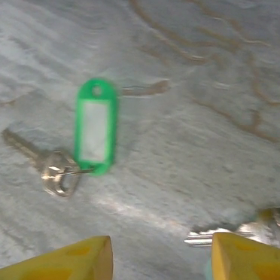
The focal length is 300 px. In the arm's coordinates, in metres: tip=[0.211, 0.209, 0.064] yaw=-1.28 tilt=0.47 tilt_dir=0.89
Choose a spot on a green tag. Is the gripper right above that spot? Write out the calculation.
Green tag: at (96, 131)
Going straight down, the gripper lands at: (190, 204)
Gap right in the picture ≈ -0.047 m
Gap up in the picture ≈ 0.035 m
Picture right, in the arm's axes = (cos(yaw), sin(yaw)) = (cos(-1.28), sin(-1.28)) = (0.287, -0.958)
Picture up, in the arm's axes = (-sin(yaw), cos(yaw)) = (0.958, 0.287)
Move = gap right × picture right + gap up × picture up = -0.047 × (0.287, -0.958) + 0.035 × (0.958, 0.287) = (0.020, 0.055) m
New position = tip + move = (0.211, 0.209) + (0.020, 0.055) = (0.231, 0.264) m
Distance to move = √(0.020² + 0.055²) = 0.059 m
Lined up (within 0.02 m)? 0.059 ≥ 0.02, so no
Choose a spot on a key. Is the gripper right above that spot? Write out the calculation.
Key: at (46, 163)
Going straight down, the gripper lands at: (190, 204)
Gap right in the picture ≈ -0.078 m
Gap up in the picture ≈ 0.018 m
Picture right, in the arm's axes = (cos(yaw), sin(yaw)) = (cos(-1.28), sin(-1.28)) = (0.287, -0.958)
Picture up, in the arm's axes = (-sin(yaw), cos(yaw)) = (0.958, 0.287)
Move = gap right × picture right + gap up × picture up = -0.078 × (0.287, -0.958) + 0.018 × (0.958, 0.287) = (-0.005, 0.080) m
New position = tip + move = (0.211, 0.209) + (-0.005, 0.080) = (0.206, 0.289) m
Distance to move = √((-0.005)² + 0.080²) = 0.080 m
Lined up (within 0.02 m)? 0.080 ≥ 0.02, so no
